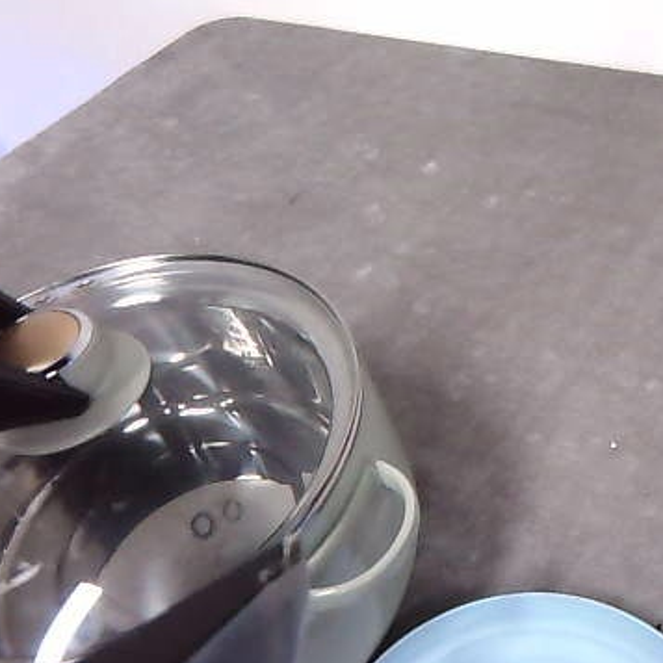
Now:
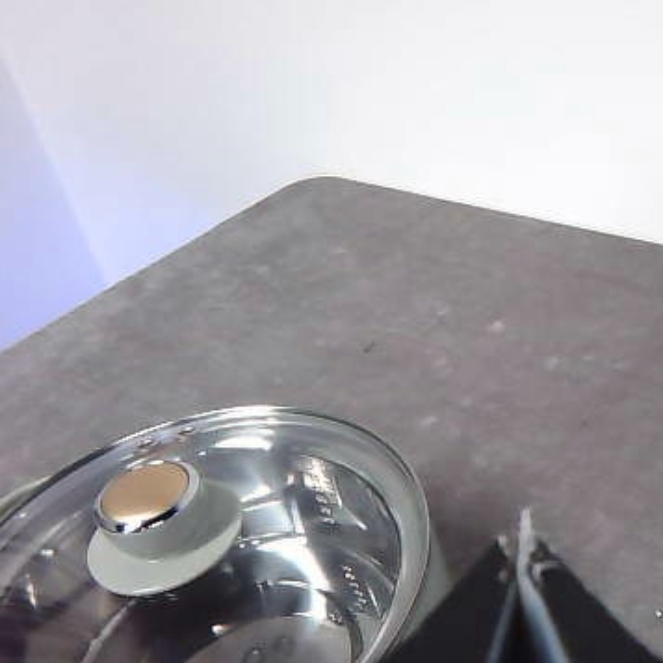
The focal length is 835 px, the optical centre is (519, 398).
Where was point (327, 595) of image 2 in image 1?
[268, 456]
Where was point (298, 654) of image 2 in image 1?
[246, 517]
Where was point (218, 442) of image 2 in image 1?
[121, 299]
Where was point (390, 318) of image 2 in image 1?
[315, 166]
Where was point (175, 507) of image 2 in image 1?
[68, 356]
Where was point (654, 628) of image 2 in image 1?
[609, 459]
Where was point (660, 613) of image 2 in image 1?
[615, 445]
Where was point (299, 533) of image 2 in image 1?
[228, 395]
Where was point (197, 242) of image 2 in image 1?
[96, 98]
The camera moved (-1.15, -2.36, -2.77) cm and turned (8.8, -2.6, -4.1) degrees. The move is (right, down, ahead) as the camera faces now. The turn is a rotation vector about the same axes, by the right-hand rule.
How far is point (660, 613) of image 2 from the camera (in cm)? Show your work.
In image 1: (615, 445)
Lens distortion: small
Corrected for the turn = (615, 445) rotated by (-8.8, 2.6, 4.1) degrees = (648, 585)
Disparity in y = 585 - 613 = -28 px
Pixels from centre = 585 - 398 = 187 px
Depth = (focal length * move down - pixels from centre * move ahead) / disparity = (835 * (-2.36) - 187 * (-2.77)) / (-28) = (-1970.6 - (-517.99)) / (-28) = -1452.61 / (-28) = 51.9 cm
